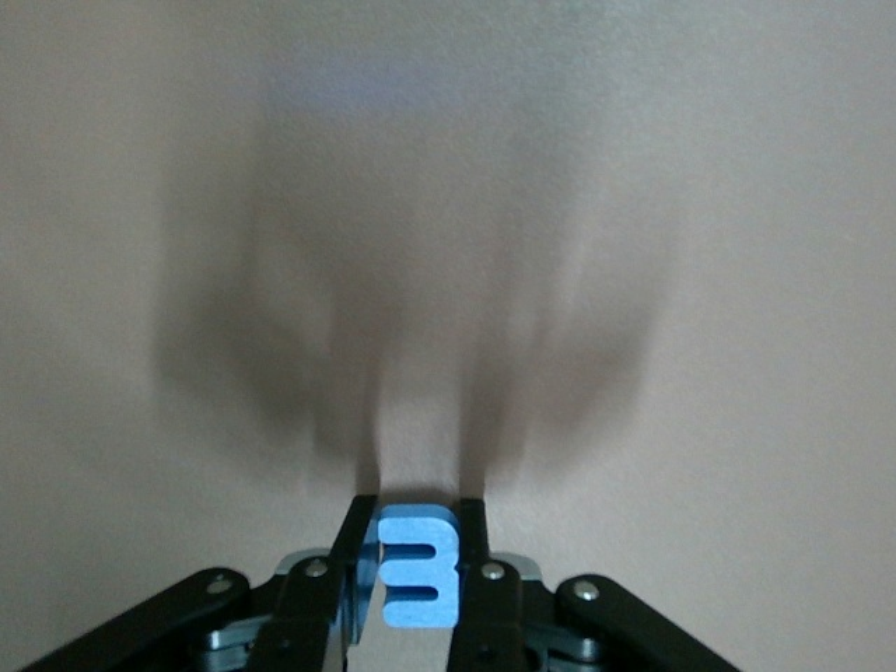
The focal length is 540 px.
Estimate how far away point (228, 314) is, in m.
0.15
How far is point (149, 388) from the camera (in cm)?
15.6
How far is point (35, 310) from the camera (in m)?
0.15
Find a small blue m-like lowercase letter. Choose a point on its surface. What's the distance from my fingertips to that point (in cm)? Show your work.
Where the fingertips would meet: pixel (418, 547), depth ≈ 16.4 cm
Small blue m-like lowercase letter: pixel (417, 532), depth ≈ 14.9 cm
Ahead = object depth − fingertip depth = 14.9 − 16.4 = -1.5 cm
Right of the fingertips ≈ 0.1 cm
Down from the fingertips ≈ -1.0 cm
Distance = √(ahead² + right² + down²) = √((-1.5)² + 0.1² + (-1.0)²) = 1.8 cm
